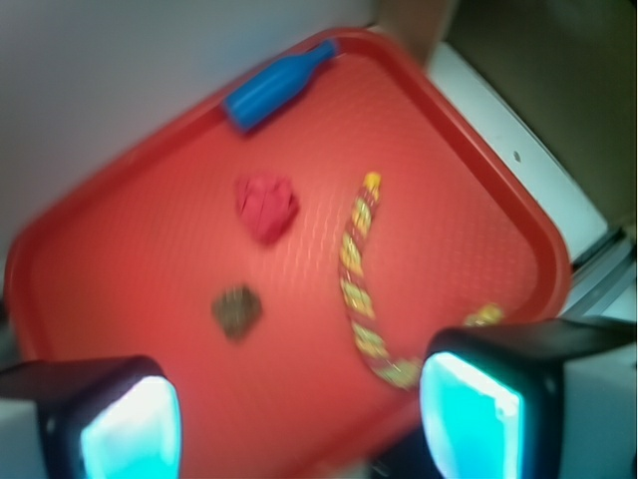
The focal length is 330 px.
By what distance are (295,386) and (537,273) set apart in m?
0.206

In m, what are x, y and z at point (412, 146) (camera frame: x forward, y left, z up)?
(0.278, -0.093, 0.084)

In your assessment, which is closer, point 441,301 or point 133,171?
point 441,301

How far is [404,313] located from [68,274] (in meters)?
0.290

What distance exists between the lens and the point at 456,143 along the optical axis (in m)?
0.270

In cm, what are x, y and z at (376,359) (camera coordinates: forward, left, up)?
(23.5, -5.3, -8.3)

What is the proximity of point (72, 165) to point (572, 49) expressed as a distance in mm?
401

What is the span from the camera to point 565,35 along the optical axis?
0.203m

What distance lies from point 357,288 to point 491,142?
180mm

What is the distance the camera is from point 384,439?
0.217 m

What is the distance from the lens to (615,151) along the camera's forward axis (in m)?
0.218

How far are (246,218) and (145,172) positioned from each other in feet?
0.412

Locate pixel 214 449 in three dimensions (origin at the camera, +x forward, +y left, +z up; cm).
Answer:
(24.3, 6.7, -15.6)

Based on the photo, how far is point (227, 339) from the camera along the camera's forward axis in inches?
10.17

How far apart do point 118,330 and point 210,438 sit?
11.6 centimetres

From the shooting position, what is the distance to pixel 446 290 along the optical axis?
25.0 cm

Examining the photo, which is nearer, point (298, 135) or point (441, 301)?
point (441, 301)

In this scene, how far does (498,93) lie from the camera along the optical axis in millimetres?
289

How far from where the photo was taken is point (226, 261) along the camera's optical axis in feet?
0.890

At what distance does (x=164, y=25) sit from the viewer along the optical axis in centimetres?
22.3
